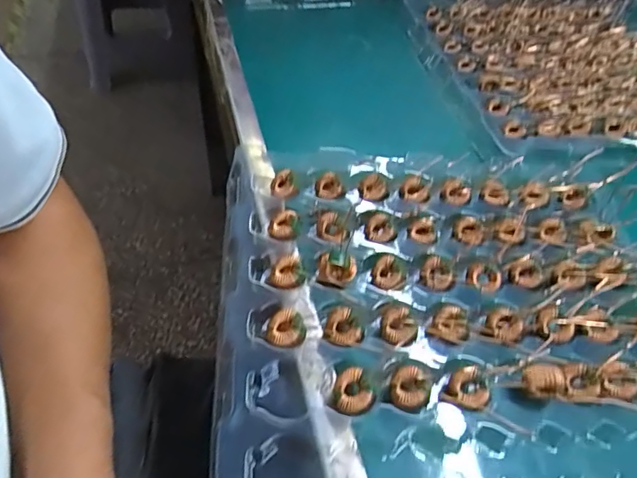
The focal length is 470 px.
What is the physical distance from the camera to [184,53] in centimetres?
153.7

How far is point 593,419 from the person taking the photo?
0.825ft

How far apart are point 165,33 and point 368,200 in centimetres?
147.4

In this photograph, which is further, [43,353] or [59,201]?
[59,201]

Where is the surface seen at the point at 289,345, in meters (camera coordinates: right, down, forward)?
(-0.015, 0.057, 0.253)

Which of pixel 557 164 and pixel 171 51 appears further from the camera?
pixel 171 51

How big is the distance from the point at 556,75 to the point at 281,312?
1.295 feet

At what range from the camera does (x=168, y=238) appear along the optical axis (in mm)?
1195

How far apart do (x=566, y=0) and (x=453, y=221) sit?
440mm

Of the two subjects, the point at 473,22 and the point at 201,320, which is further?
the point at 201,320

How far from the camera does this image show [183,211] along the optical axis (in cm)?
130.5

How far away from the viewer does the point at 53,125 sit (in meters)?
0.308

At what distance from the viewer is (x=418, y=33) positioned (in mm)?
539

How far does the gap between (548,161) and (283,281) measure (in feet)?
0.809

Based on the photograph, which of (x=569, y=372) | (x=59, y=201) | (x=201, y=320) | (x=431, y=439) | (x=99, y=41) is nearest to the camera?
(x=431, y=439)

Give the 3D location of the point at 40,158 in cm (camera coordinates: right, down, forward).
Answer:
(-16.9, -4.9, 29.1)

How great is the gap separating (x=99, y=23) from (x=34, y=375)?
4.608ft

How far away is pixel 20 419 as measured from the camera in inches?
10.68

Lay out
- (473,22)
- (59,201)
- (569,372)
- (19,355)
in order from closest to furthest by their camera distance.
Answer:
(569,372) → (19,355) → (59,201) → (473,22)

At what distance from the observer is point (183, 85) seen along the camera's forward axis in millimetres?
1623

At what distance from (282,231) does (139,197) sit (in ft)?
3.635

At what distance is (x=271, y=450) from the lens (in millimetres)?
220

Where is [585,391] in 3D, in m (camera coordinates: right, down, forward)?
(0.148, 0.084, 0.260)
